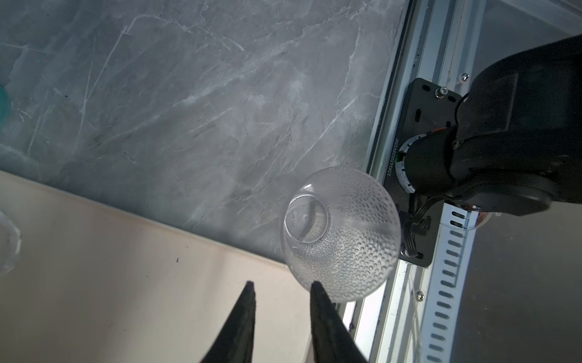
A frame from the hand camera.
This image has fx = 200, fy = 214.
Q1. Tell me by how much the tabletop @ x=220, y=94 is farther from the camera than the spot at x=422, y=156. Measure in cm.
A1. 3.4 centimeters

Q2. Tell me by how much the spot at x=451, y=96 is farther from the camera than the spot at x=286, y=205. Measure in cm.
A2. 3.5 centimeters

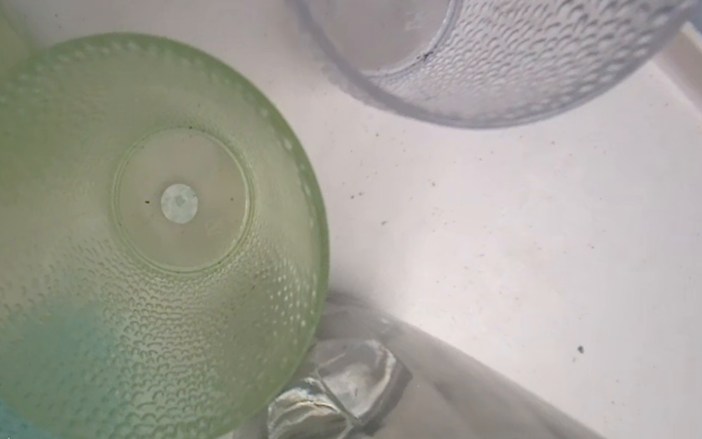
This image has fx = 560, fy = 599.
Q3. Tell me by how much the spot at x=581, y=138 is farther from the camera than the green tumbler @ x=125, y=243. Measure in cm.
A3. 11.8 centimeters

